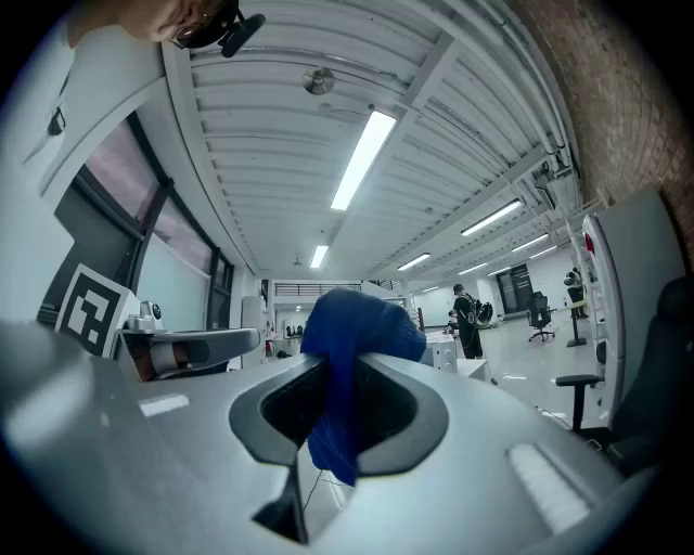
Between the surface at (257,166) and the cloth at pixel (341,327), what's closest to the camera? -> The cloth at pixel (341,327).
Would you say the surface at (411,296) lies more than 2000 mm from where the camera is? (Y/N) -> Y.
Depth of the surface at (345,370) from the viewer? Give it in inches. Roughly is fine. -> 4 in.
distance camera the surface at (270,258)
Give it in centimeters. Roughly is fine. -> 384 cm.
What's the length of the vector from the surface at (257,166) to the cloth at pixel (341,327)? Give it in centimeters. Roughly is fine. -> 205 cm.
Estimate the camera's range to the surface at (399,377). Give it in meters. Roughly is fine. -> 0.07 m.
